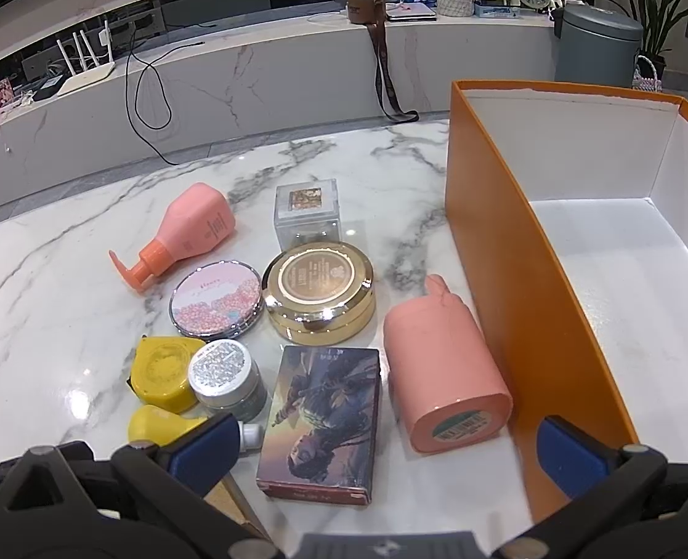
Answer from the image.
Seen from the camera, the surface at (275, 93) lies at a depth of 1304 mm.
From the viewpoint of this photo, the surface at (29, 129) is 1235 mm away.
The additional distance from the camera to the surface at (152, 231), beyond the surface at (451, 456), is 180 mm.
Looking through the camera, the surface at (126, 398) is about 285 mm away.
